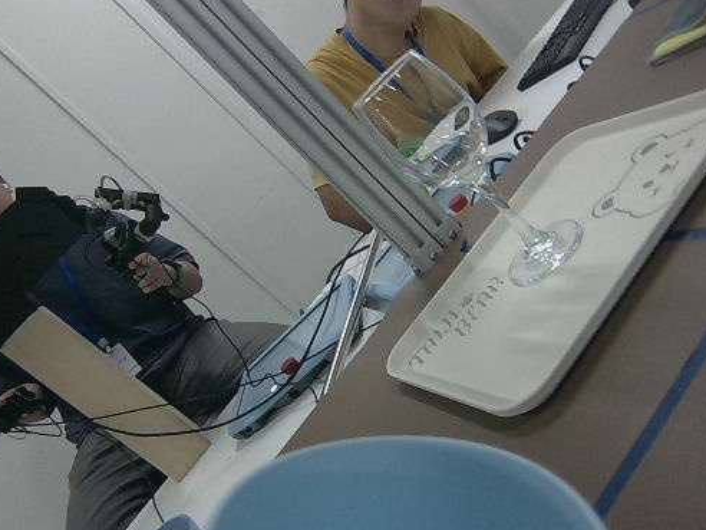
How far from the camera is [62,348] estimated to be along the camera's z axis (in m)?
1.164

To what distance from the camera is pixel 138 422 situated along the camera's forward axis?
3.924 feet

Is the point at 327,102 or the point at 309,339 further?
the point at 309,339

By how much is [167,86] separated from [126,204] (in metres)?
1.322

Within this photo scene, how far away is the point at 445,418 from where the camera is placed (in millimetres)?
485

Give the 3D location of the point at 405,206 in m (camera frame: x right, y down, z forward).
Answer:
(0.054, -0.061, 0.696)

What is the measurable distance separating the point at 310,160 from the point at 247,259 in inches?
75.82

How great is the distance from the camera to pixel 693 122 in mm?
514

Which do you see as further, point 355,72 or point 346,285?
point 355,72

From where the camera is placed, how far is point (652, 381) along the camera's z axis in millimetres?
359

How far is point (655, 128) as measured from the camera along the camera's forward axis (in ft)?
1.824

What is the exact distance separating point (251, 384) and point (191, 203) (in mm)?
1437

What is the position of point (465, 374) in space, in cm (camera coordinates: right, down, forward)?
(8.5, 8.2, 50.3)

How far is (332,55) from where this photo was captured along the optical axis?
148.8cm

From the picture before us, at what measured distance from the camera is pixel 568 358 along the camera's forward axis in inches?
16.11

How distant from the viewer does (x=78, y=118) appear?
2.333m

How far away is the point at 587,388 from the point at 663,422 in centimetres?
6.3

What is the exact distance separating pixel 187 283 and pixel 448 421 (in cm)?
125.2

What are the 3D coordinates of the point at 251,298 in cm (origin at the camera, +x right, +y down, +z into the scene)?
(-39.0, 12.7, 256.6)

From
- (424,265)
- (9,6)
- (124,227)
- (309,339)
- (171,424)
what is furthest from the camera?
(9,6)

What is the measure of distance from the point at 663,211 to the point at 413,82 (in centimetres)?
19.3

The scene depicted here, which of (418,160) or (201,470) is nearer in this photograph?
(418,160)

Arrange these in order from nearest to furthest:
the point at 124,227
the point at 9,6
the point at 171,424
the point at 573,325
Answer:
the point at 573,325, the point at 171,424, the point at 124,227, the point at 9,6
